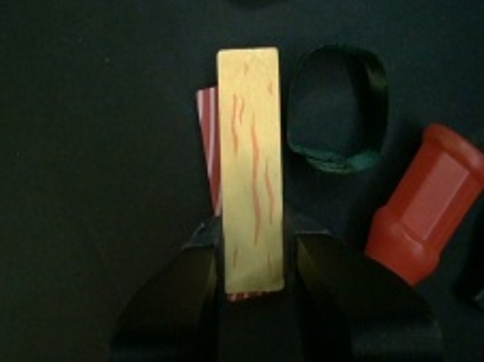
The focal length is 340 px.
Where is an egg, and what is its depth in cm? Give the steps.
Location: (247, 166)
Edges: (221, 175), (281, 173)
Apparent size = sqrt((281 - 221)^2 + (175 - 173)^2) = 60 px
Physical size ≈ 2.3 cm
Distance = focal length * physical size / apparent size = 340 * 2.3 / 60 = 13.0 cm
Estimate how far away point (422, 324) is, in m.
0.073
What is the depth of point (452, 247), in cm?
15.8
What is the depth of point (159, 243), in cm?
16.3
